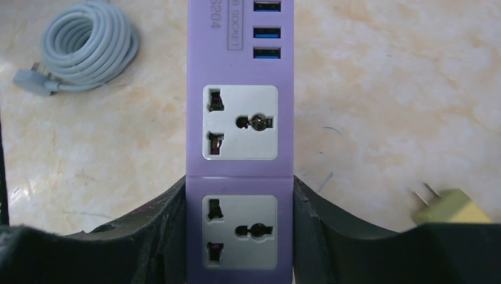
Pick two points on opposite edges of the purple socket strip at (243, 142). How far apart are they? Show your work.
Actual span ≈ 4.7 cm
Opposite edges: (186, 142), (293, 142)
Apparent span = 293 - 186 = 107 px
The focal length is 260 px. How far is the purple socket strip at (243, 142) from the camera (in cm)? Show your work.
Distance from the camera = focal length * actual span / apparent span = 260 * 4.7 / 107 = 11.4 cm
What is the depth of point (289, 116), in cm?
11.4
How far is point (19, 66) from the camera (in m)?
0.341
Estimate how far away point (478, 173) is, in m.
0.235
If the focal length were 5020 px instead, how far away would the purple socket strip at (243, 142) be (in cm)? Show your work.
Distance from the camera = focal length * actual span / apparent span = 5020 * 4.7 / 107 = 220.5 cm
